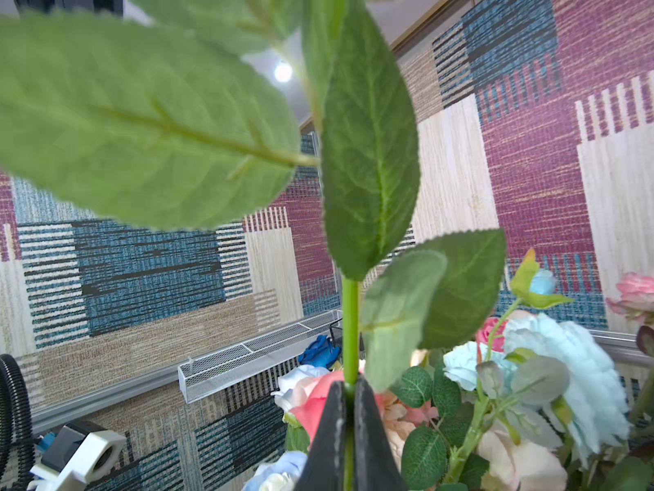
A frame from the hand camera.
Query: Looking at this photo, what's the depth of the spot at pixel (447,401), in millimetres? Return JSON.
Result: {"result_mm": 213}
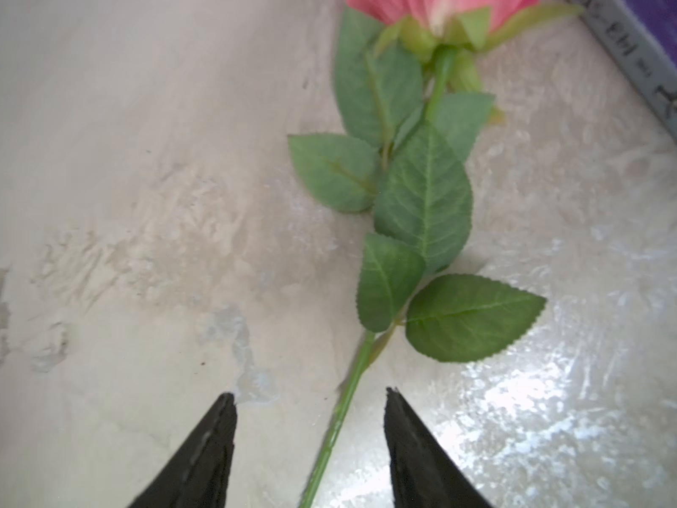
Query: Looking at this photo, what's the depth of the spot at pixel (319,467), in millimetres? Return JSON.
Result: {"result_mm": 149}
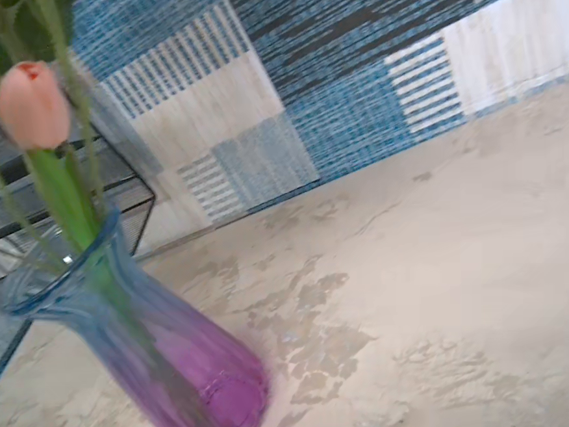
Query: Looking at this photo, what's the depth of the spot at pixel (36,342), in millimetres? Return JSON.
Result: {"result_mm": 744}
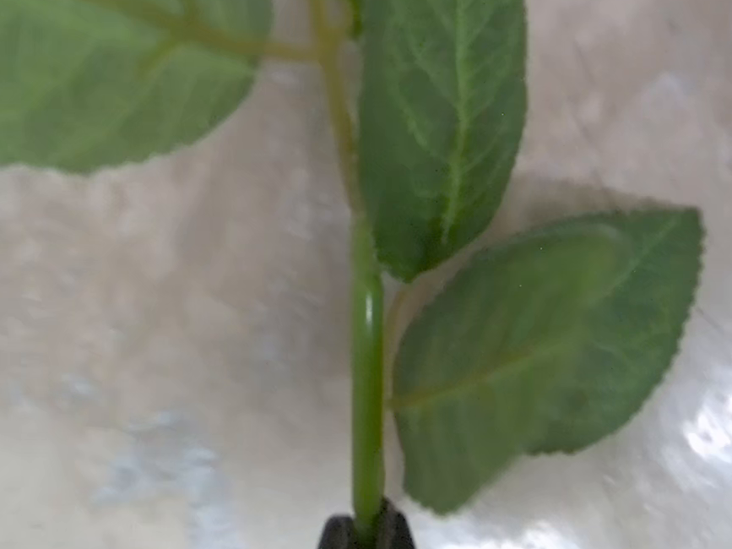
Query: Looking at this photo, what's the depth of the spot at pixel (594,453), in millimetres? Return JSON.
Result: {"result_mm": 105}
